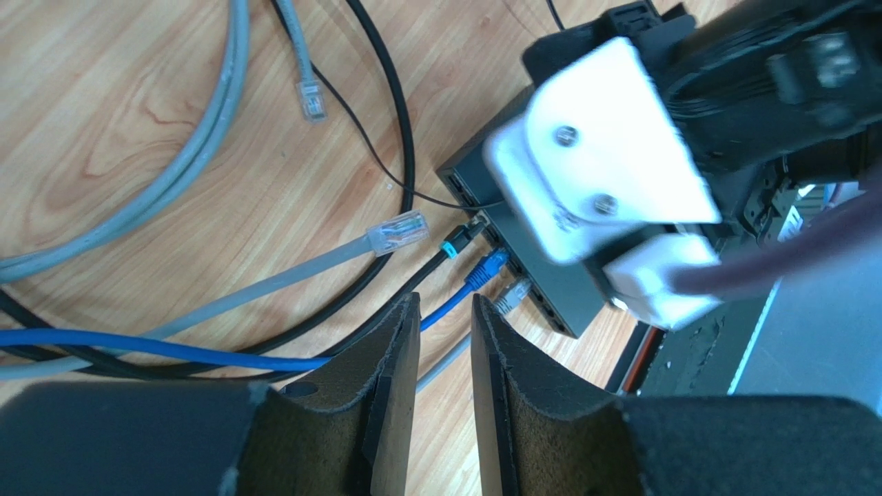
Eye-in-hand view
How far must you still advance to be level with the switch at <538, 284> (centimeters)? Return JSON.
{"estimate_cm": 9.9}
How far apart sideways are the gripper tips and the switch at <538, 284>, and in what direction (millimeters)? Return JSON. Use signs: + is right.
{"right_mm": 62}
